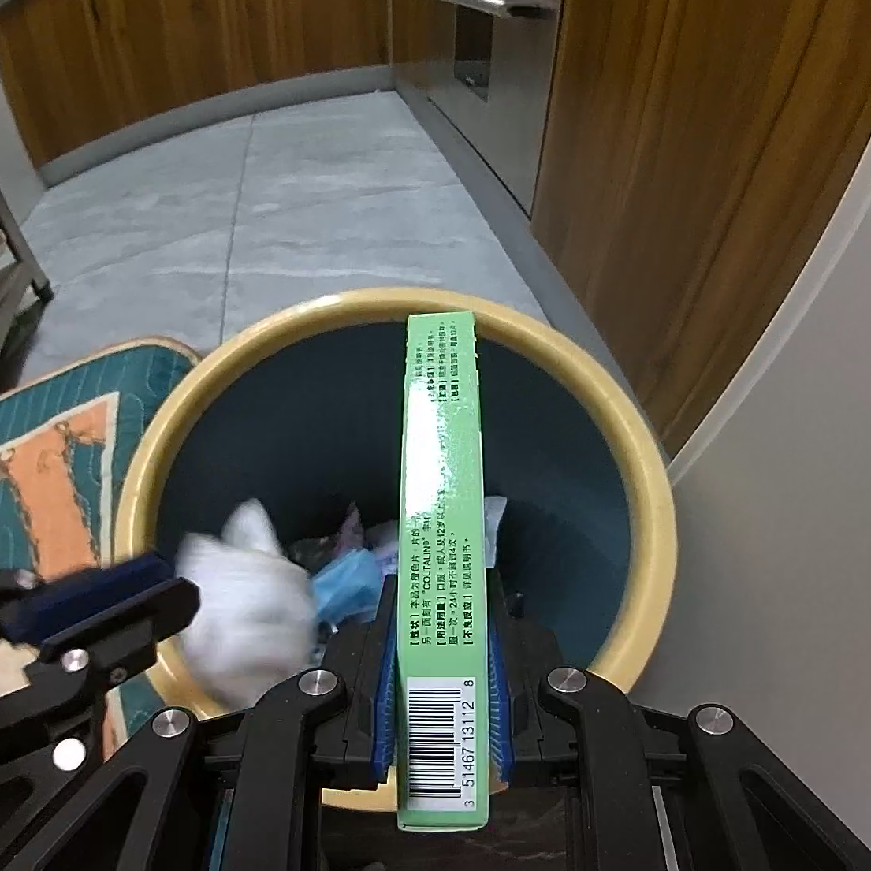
How far do you reckon the green medicine box @ (444, 517) is from the waste bin @ (642, 454) in centimeters? Round it.
Answer: approximately 15 cm
What's the green medicine box's width in centimeters? Round it.
Answer: approximately 2 cm
Which is the more distant of the waste bin and the green medicine box?
Answer: the waste bin
